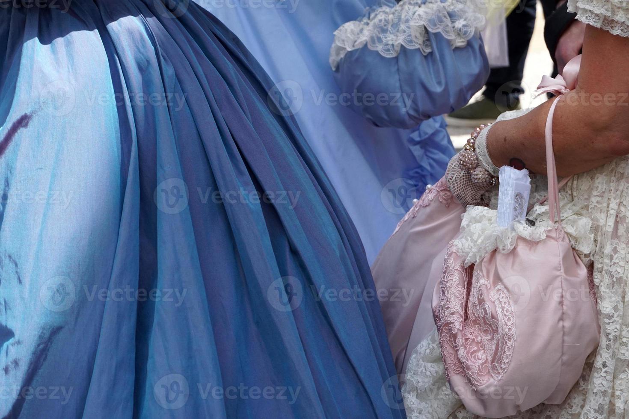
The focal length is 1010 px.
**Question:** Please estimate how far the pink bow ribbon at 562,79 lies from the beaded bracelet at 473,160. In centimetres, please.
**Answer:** approx. 14.2 cm

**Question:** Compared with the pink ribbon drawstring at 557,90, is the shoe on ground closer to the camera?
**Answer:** no

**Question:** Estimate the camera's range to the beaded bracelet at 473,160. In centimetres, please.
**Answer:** approx. 121.4 cm

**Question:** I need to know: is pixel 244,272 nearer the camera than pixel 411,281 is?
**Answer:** yes

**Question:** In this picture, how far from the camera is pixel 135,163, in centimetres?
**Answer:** approx. 109.7 cm

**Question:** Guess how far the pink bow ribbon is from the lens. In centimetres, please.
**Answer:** approx. 115.4 cm

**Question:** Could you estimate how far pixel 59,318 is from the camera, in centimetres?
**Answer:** approx. 102.8 cm

